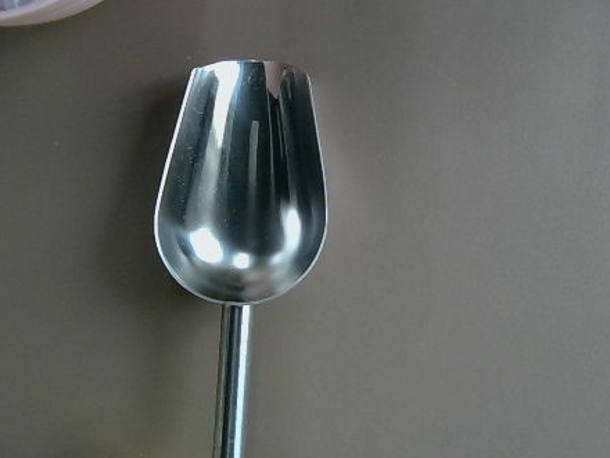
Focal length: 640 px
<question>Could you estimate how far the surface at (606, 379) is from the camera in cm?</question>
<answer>~38.6 centimetres</answer>
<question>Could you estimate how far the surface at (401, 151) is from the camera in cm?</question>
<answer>~39.0 centimetres</answer>
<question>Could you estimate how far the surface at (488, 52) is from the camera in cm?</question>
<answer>~38.3 centimetres</answer>
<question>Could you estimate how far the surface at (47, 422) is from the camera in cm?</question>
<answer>~41.6 centimetres</answer>
